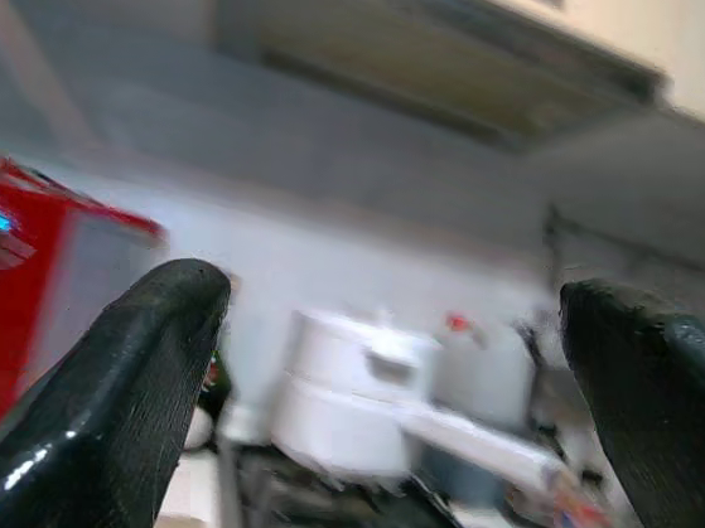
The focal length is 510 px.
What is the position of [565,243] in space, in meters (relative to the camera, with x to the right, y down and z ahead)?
(0.401, -0.039, 0.962)

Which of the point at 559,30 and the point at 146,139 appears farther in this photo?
the point at 146,139

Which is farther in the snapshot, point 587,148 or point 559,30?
point 587,148

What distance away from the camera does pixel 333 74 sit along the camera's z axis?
804 mm

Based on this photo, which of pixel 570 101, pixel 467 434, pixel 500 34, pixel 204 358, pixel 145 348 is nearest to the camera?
pixel 145 348

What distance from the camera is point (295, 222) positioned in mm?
849

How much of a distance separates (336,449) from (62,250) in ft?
1.125

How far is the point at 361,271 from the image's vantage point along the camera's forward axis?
2.851 ft

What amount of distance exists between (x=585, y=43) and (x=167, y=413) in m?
0.664

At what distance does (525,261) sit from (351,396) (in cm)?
52.1

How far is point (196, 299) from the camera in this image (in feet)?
0.274

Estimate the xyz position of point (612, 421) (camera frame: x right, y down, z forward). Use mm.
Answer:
(42, 26, 84)

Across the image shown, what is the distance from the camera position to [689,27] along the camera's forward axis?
636 millimetres

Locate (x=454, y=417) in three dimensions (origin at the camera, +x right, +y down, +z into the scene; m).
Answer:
(0.105, 0.157, 0.532)

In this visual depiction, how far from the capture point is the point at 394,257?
881mm

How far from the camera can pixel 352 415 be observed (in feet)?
1.809

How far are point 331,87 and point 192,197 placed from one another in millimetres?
292

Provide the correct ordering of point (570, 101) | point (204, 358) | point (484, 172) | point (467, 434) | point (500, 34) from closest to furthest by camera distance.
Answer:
point (204, 358) → point (467, 434) → point (500, 34) → point (570, 101) → point (484, 172)

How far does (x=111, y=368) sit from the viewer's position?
6.2 cm

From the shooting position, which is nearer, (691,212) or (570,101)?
(570,101)

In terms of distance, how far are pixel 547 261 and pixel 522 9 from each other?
51.7 centimetres

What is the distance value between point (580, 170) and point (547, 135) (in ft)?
0.441

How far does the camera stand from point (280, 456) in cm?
62.1
